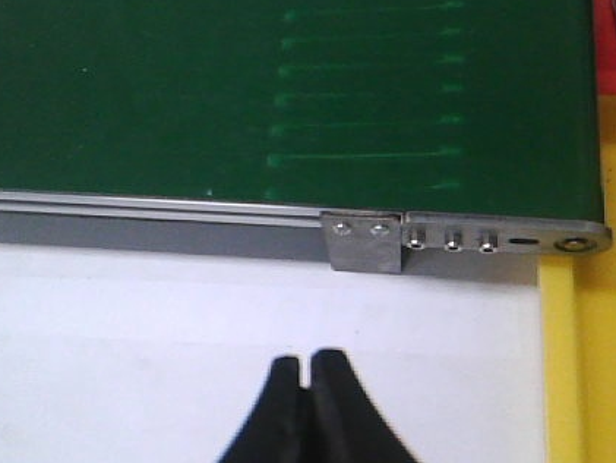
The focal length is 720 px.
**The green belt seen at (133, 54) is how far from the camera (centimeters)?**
33.1

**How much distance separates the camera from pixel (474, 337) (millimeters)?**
339

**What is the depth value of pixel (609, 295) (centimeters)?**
33.7

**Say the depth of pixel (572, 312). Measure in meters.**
0.309

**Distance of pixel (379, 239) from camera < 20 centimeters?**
no

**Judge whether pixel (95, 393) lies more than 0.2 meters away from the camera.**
yes

